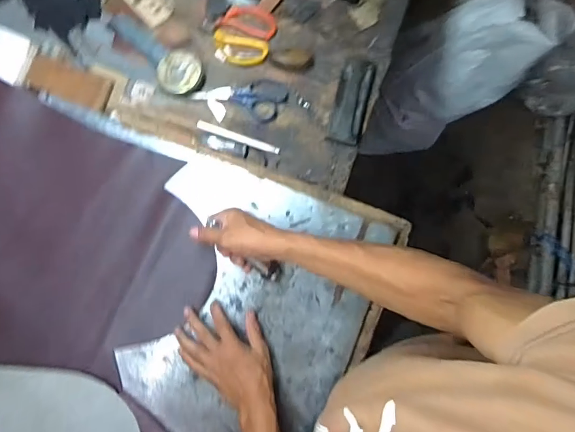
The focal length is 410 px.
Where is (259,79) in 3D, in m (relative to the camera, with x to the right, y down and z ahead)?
(-0.049, -0.231, 0.691)

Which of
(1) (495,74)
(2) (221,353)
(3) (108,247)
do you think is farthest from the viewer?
(1) (495,74)

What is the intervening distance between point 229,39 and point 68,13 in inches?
11.46

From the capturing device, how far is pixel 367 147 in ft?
4.552

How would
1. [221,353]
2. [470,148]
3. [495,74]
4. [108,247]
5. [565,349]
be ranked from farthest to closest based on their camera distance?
[470,148]
[495,74]
[108,247]
[221,353]
[565,349]

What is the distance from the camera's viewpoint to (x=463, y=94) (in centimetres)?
116.2

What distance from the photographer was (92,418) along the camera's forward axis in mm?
572

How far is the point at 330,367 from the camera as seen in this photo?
60.2 centimetres

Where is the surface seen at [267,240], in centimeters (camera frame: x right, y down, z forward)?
(-2.7, 3.2, 54.2)

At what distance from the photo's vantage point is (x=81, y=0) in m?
0.692

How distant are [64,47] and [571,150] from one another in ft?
5.462

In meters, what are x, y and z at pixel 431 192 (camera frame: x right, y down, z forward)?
(0.545, -0.090, 1.620)

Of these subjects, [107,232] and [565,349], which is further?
[107,232]

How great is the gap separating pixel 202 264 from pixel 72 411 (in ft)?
0.933

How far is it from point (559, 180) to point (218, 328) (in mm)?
1470

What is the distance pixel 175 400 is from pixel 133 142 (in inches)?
15.87

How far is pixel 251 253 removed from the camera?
0.555 meters

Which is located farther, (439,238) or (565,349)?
(439,238)

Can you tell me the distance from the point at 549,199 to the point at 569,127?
0.273m

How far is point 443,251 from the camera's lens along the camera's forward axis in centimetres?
161.0

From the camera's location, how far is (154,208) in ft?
2.092

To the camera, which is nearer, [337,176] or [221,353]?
[221,353]

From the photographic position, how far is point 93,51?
26.98 inches
